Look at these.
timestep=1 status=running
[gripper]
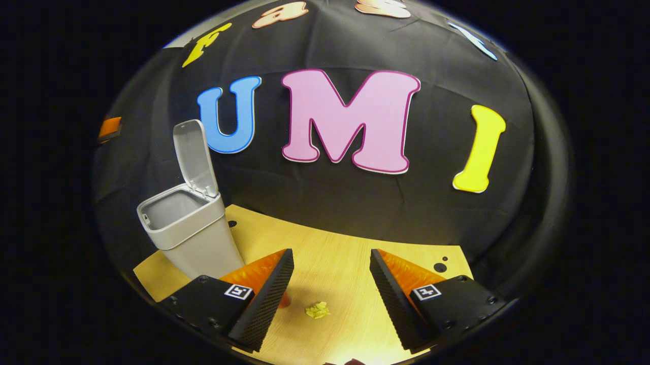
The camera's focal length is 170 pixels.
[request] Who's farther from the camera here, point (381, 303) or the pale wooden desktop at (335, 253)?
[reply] the pale wooden desktop at (335, 253)
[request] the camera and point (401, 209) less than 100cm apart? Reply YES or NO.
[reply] YES
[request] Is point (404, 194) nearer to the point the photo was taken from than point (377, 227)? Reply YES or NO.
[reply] YES
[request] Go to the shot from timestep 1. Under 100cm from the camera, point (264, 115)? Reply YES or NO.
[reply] YES
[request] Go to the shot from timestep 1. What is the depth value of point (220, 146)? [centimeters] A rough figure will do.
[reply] ~48cm
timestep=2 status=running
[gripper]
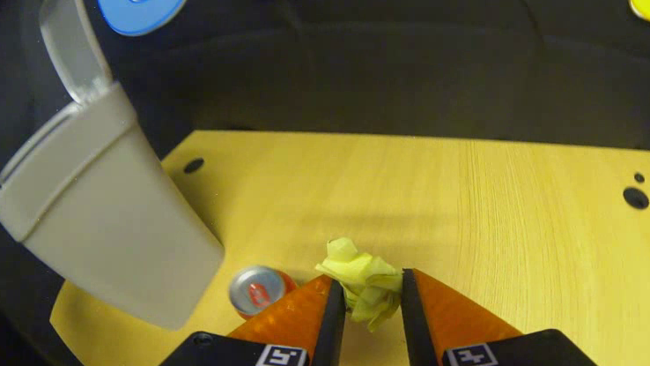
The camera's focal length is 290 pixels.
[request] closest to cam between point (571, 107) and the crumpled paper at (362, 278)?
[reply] the crumpled paper at (362, 278)
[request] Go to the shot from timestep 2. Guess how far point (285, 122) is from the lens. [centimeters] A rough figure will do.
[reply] ~53cm
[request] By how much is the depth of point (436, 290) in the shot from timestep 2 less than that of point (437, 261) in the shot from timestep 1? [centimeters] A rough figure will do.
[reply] 32cm
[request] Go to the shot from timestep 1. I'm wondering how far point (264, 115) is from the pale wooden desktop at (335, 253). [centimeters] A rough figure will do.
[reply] ~54cm
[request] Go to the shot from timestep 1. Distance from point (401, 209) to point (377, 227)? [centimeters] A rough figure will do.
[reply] ~12cm
